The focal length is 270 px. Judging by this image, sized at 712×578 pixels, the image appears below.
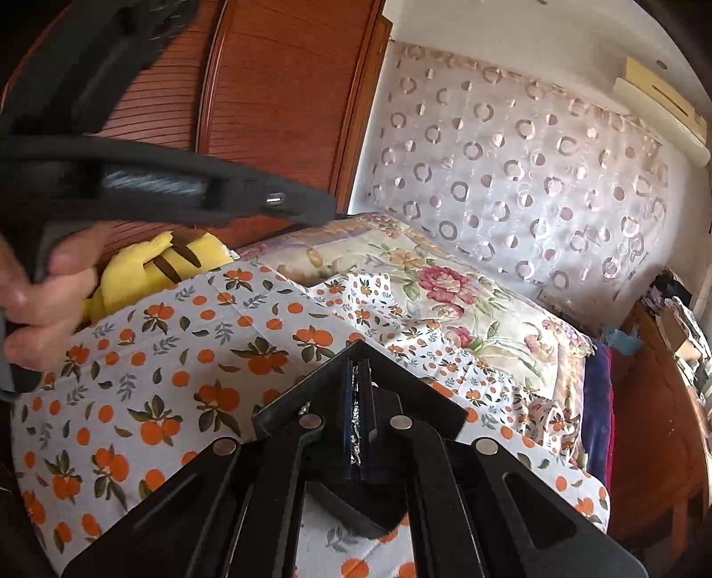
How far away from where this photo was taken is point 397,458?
0.071 meters

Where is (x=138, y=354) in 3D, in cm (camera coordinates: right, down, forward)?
(-25.0, 6.3, 24.1)

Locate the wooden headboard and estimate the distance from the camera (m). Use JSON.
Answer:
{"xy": [276, 116], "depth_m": 0.802}

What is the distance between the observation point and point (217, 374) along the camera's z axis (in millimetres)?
255

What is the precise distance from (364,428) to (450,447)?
2.8 centimetres

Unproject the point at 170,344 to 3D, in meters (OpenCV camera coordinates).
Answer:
(-0.215, 0.052, 0.266)

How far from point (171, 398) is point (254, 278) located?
228 millimetres

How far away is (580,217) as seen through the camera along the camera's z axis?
1.308m

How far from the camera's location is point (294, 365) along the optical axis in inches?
11.39

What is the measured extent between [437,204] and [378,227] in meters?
0.884

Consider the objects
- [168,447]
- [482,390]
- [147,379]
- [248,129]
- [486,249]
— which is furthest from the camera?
[486,249]

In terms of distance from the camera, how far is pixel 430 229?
203.5 centimetres

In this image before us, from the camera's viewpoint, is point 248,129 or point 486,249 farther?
point 486,249

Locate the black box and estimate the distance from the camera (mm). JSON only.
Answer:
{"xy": [441, 411], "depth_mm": 219}

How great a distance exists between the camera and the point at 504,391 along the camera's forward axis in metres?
0.653

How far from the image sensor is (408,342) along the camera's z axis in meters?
0.738

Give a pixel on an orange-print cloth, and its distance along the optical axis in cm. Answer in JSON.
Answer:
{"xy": [178, 365], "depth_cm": 24.9}

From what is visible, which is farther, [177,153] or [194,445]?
[194,445]

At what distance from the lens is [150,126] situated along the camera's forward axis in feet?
1.628

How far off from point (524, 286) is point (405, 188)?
3.902 ft
